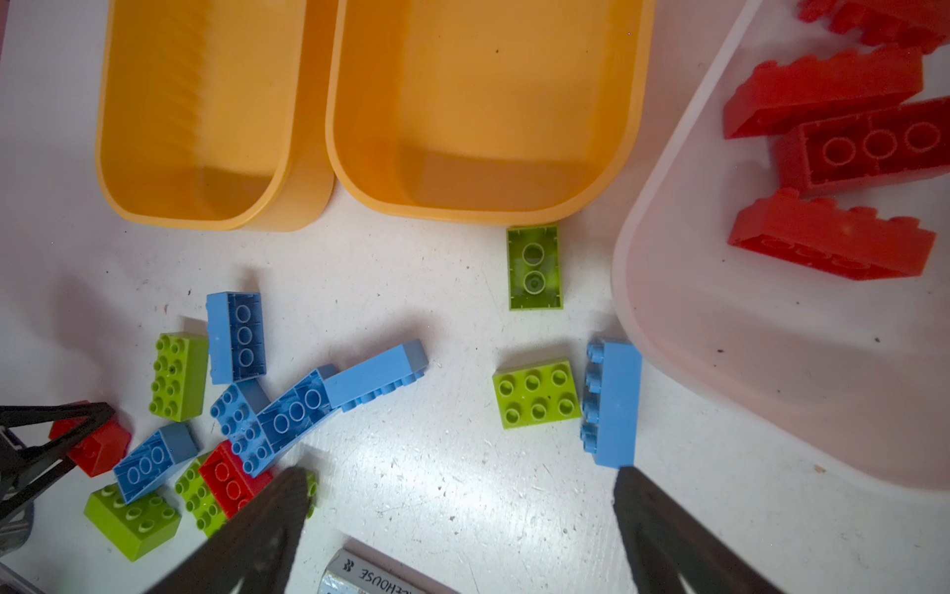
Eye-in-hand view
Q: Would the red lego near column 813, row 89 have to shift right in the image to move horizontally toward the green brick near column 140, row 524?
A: no
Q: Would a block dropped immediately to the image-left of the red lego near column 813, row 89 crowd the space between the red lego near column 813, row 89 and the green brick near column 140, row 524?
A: yes
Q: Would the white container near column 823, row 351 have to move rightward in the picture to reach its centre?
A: no
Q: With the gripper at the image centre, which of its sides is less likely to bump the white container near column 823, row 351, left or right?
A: left
